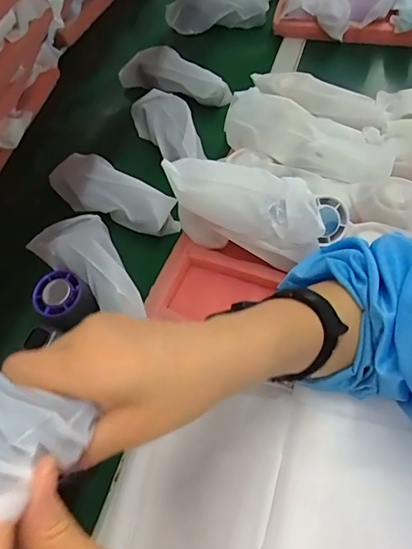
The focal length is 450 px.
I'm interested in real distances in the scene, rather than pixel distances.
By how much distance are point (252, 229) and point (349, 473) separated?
0.231m

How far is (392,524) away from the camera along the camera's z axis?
0.342 meters

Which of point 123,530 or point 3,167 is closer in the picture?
point 123,530

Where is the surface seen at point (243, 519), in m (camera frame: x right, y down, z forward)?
(0.029, 0.185, 0.354)

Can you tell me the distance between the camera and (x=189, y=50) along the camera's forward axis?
0.908 meters

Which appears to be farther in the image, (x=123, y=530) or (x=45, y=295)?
(x=45, y=295)

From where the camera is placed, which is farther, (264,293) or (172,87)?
(172,87)

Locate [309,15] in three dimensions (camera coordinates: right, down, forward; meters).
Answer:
(0.178, -0.444, 0.738)

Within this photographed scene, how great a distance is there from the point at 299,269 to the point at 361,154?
19.4 centimetres

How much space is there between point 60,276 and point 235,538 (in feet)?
0.972

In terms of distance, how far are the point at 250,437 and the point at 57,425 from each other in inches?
8.50

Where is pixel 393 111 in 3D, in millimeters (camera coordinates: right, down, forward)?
(246, -213, 565)

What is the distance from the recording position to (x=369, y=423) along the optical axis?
382mm

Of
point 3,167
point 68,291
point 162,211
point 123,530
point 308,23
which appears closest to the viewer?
point 123,530

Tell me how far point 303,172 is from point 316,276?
6.94 inches

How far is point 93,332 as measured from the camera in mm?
240

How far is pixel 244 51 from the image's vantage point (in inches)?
33.71

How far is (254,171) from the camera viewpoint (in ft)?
1.479

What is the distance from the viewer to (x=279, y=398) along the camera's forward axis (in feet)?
1.321

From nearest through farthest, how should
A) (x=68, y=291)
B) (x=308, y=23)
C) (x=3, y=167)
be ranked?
1. (x=68, y=291)
2. (x=3, y=167)
3. (x=308, y=23)

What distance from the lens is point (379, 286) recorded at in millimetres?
344

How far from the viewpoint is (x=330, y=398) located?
0.395m

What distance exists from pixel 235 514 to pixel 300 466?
2.49 inches
